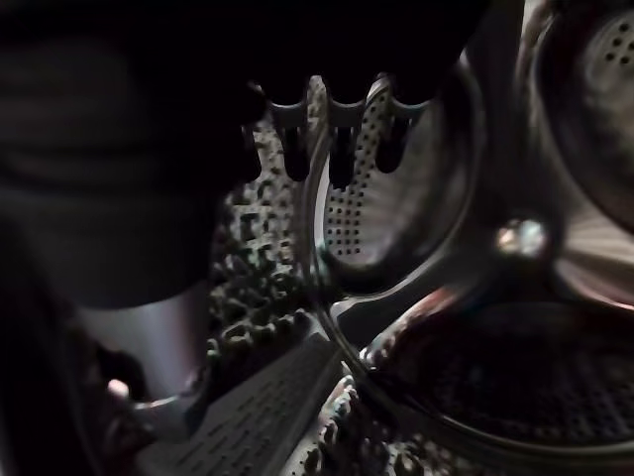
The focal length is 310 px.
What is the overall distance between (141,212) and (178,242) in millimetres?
11

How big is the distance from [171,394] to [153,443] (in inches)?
1.80

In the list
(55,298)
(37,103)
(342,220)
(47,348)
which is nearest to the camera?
(37,103)

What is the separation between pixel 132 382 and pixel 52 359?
1.90 inches

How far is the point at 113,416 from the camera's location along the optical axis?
0.304ft

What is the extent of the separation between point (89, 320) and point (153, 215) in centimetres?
3.0

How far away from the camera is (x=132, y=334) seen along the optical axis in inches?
2.92

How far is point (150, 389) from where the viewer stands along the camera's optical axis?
0.261ft

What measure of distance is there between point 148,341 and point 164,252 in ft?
0.077

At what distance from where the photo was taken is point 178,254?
0.235 feet

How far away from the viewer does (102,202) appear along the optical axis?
0.189 ft

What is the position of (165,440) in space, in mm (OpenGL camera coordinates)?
(-39, -54, -90)

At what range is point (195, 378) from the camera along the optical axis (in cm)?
8.3

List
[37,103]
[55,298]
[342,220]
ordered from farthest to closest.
[342,220] > [55,298] > [37,103]

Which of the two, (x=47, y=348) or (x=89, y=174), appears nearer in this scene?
(x=89, y=174)

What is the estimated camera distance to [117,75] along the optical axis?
46 millimetres

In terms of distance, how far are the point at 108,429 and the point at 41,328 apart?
0.134 ft

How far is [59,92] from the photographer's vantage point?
0.045 metres

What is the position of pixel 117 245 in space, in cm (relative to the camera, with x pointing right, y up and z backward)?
(-3.8, 0.2, -6.4)

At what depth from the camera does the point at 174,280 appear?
73 mm

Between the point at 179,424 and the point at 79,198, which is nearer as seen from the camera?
the point at 79,198

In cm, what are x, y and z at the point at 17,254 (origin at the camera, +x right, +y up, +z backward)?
(-6.2, 0.0, -6.8)

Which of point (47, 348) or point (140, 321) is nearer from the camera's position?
point (140, 321)
